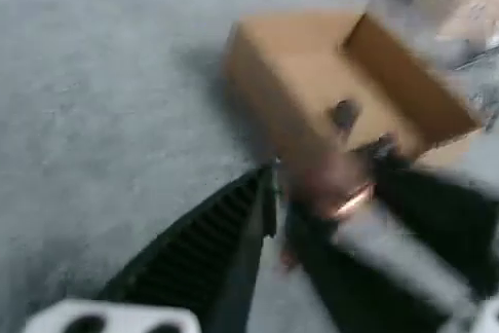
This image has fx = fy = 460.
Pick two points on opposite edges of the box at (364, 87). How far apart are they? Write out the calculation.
Real span ≈ 17.1 cm
Opposite edges: (234, 87), (446, 87)
Span in the image = 446 - 234 = 212 px
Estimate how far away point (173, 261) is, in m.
0.09
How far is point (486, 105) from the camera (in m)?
0.48
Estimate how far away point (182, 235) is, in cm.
9.8
